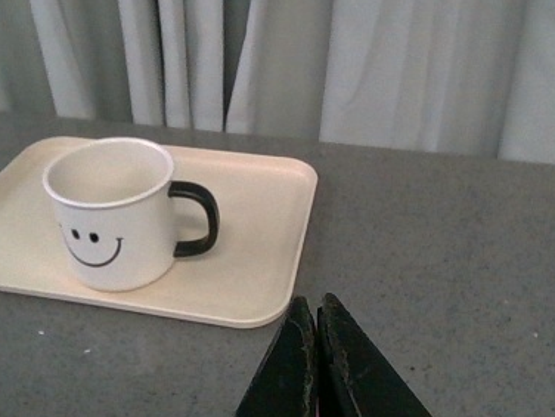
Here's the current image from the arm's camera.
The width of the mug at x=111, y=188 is 0.106 m.
